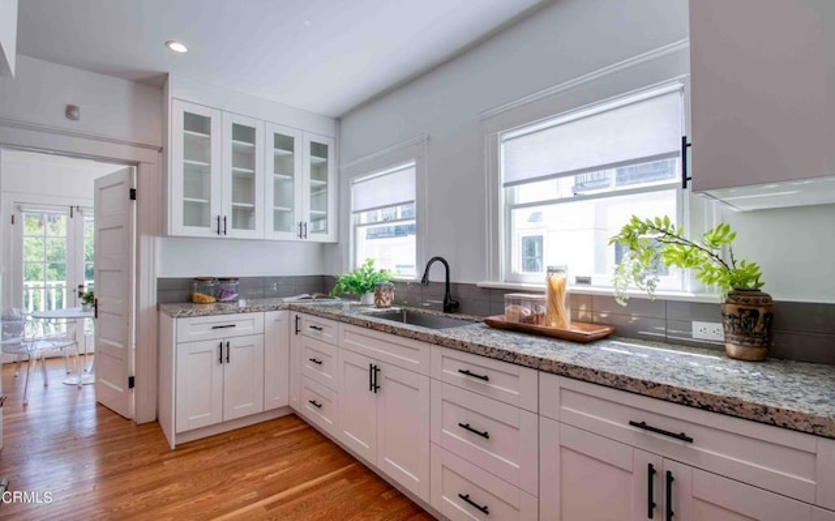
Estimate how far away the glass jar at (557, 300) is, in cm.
187.9
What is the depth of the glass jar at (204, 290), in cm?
321.7
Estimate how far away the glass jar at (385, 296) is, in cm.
290.4
